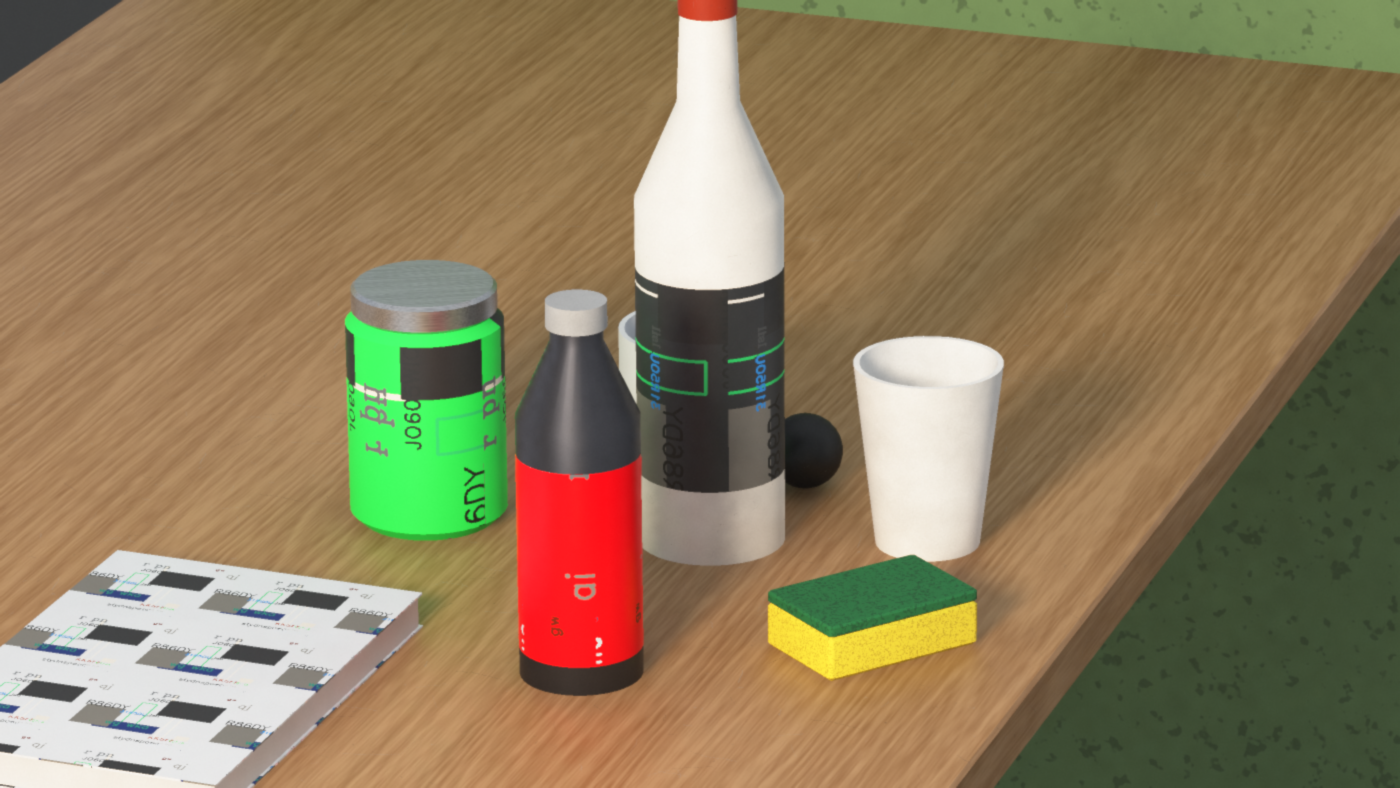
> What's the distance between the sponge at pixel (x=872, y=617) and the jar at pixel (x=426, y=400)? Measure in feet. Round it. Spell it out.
One foot.
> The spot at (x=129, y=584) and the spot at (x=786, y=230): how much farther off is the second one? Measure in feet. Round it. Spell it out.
Two feet.
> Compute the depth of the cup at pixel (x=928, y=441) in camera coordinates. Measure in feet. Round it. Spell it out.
Eleven feet.
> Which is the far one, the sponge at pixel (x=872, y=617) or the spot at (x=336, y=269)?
The spot at (x=336, y=269).
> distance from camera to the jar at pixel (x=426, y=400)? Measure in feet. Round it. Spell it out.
Eleven feet.
